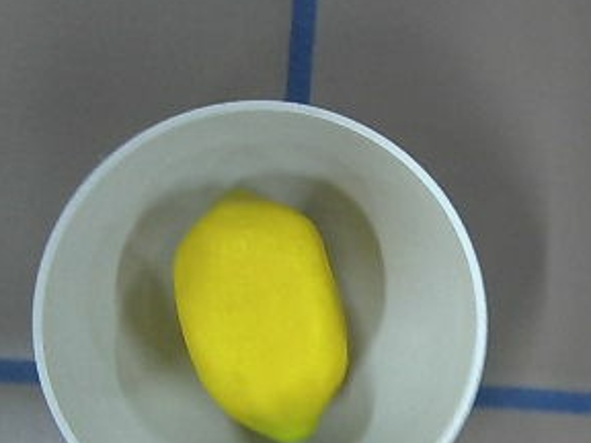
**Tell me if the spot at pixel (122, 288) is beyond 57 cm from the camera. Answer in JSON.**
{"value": false}

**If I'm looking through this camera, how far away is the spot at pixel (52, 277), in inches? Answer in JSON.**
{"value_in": 13.0}

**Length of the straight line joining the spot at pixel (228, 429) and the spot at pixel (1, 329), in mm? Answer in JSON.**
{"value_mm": 101}

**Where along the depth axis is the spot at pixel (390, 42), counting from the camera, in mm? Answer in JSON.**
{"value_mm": 392}

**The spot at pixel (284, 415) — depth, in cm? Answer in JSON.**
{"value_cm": 34.0}

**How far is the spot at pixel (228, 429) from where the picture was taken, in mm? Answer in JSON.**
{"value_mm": 378}

